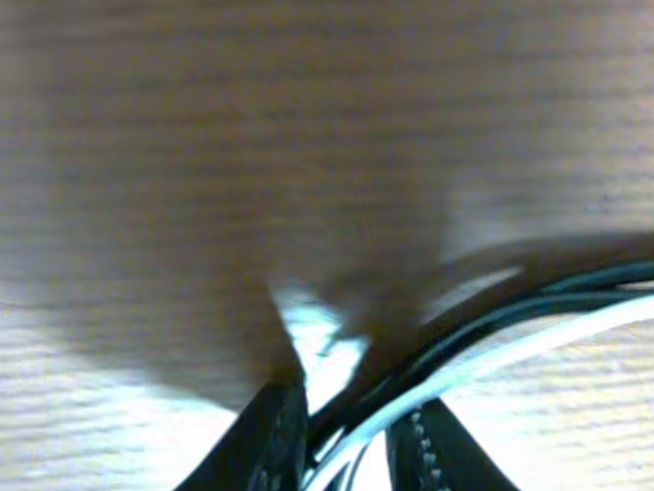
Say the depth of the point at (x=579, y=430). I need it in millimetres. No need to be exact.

108 millimeters

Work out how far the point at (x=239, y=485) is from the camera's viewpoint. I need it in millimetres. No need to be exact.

61 millimeters

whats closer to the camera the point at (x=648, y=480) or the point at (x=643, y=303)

the point at (x=643, y=303)

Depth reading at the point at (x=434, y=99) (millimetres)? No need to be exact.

77 millimeters

